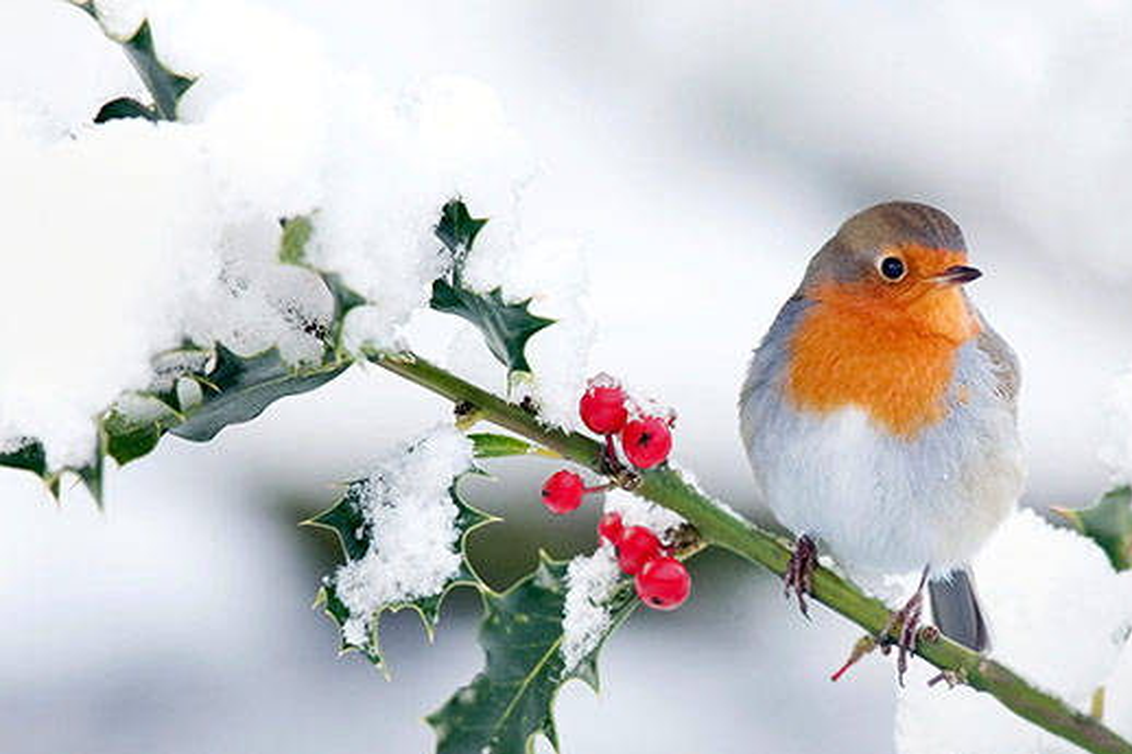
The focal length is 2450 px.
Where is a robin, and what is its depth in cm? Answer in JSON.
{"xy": [888, 420], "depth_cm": 60.2}
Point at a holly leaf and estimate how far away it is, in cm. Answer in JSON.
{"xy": [512, 689], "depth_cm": 47.3}
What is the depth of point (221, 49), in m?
0.40
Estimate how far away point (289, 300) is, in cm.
41.8
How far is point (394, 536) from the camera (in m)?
0.45
